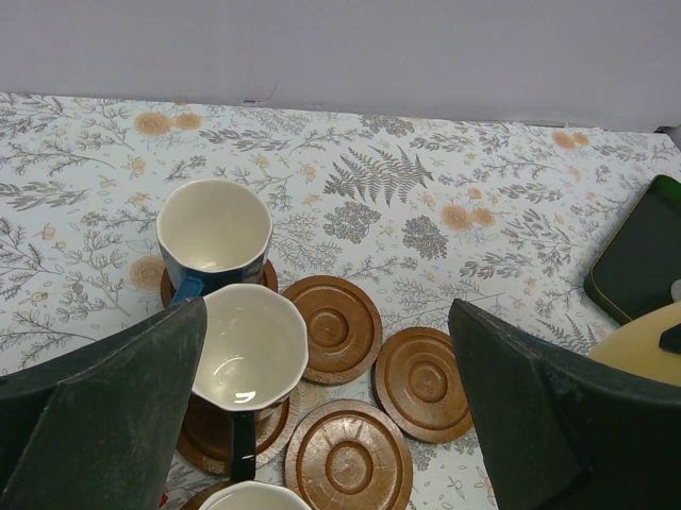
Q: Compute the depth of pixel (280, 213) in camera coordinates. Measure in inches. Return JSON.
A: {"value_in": 18.5}
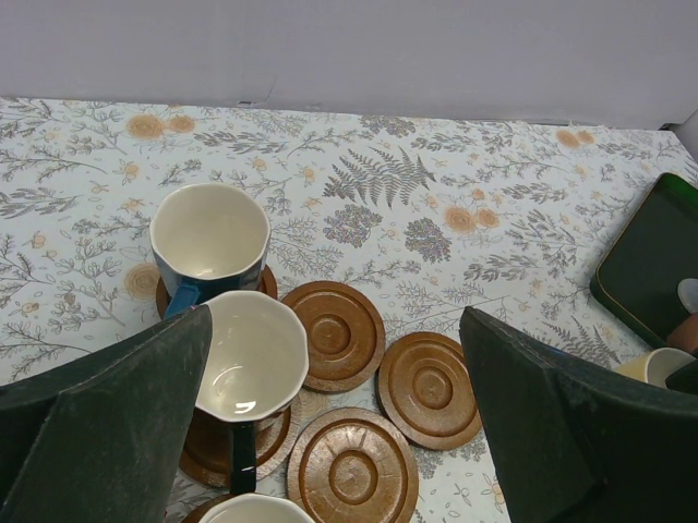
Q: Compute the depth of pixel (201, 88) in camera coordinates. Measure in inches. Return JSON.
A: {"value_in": 20.3}
